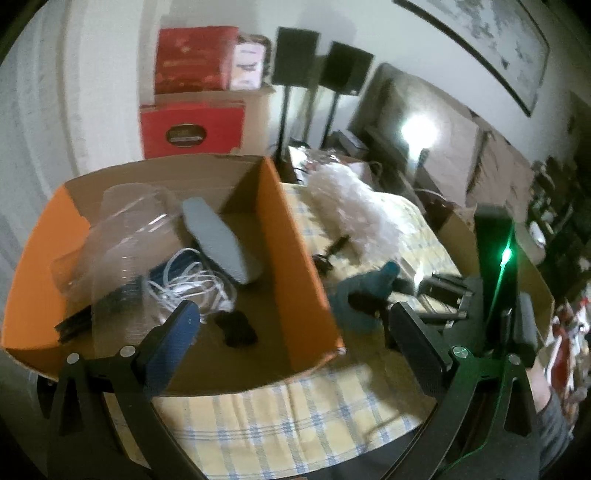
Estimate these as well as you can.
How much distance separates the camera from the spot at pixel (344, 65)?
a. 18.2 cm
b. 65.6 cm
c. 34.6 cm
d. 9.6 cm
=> b. 65.6 cm
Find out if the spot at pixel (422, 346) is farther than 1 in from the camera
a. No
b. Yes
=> b. Yes
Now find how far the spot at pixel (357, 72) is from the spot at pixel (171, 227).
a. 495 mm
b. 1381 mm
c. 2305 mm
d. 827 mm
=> d. 827 mm
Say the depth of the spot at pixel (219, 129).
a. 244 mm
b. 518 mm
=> b. 518 mm
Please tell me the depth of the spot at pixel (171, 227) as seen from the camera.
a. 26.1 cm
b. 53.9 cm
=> a. 26.1 cm
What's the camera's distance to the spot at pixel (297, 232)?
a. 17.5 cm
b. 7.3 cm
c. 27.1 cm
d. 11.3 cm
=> a. 17.5 cm
